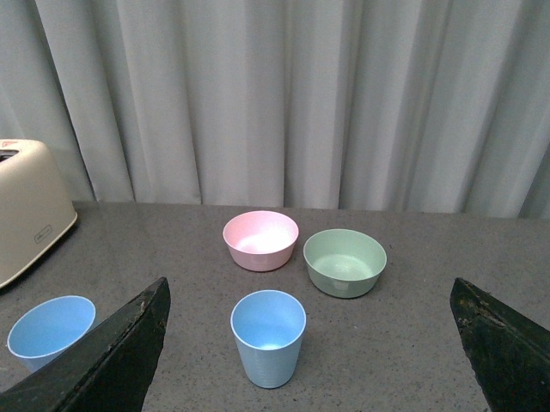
How far is the point at column 483, row 73 to the point at column 338, row 19? In metres, please. Digits only.
0.262
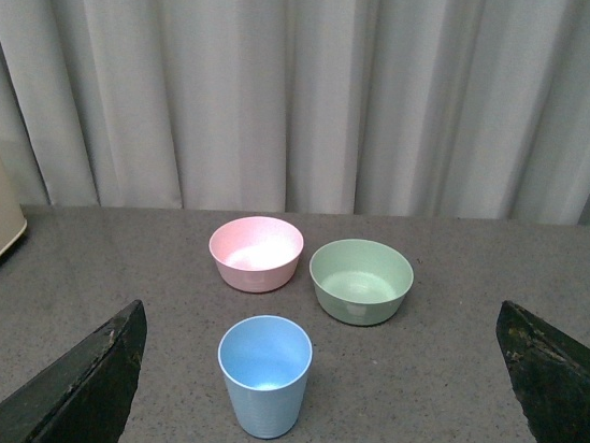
How far is the point at column 504, row 224 to the point at column 360, row 226? In metres, please. Digits only.
0.232
